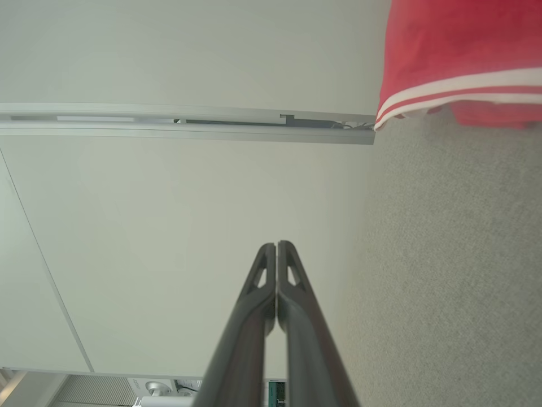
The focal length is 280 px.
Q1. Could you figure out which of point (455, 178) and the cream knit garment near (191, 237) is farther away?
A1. Can't see any cream knit garment.

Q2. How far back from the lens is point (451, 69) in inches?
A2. 6.0

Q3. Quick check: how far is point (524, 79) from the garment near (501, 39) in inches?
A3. 0.9

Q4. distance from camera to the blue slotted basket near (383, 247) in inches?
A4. Can't see any blue slotted basket.

